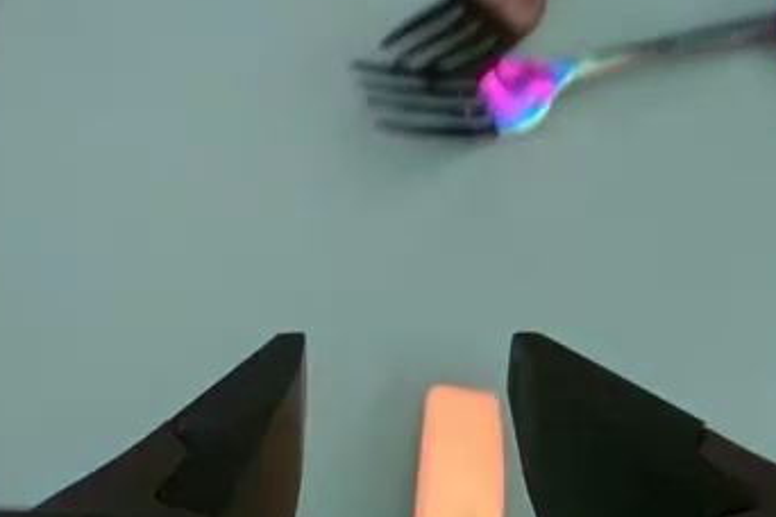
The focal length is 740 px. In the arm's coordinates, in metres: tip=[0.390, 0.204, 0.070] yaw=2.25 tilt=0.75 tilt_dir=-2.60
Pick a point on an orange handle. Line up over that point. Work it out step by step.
Orange handle: at (459, 472)
Where the gripper would land: (341, 430)
Gap right in the picture: about 0.027 m
Gap up in the picture: about -0.011 m
Picture right, in the arm's axes = (cos(yaw), sin(yaw)) = (cos(2.25), sin(2.25)) = (-0.628, 0.778)
Picture up, in the arm's axes = (-sin(yaw), cos(yaw)) = (-0.778, -0.628)
Move = gap right * picture right + gap up * picture up = 0.027 * (-0.628, 0.778) + (-0.011) * (-0.778, -0.628) = (-0.008, 0.028) m
Target = tip + move = (0.390, 0.204) + (-0.008, 0.028) = (0.382, 0.232) m
Length of the move = sqrt((-0.008)^2 + 0.028^2) = 0.029 m
Lined up before the move (within 0.02 m)? 0.029 >= 0.02, so no
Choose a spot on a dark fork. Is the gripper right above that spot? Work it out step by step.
Dark fork: at (475, 23)
Where the gripper would land: (341, 430)
Gap right in the picture: about 0.039 m
Gap up in the picture: about 0.116 m
Picture right, in the arm's axes = (cos(yaw), sin(yaw)) = (cos(2.25), sin(2.25)) = (-0.628, 0.778)
Picture up, in the arm's axes = (-sin(yaw), cos(yaw)) = (-0.778, -0.628)
Move = gap right * picture right + gap up * picture up = 0.039 * (-0.628, 0.778) + 0.116 * (-0.778, -0.628) = (-0.115, -0.043) m
Target = tip + move = (0.390, 0.204) + (-0.115, -0.043) = (0.275, 0.161) m
Length of the move = sqrt((-0.115)^2 + (-0.043)^2) = 0.123 m
Lined up (within 0.02 m)? 0.123 >= 0.02, so no
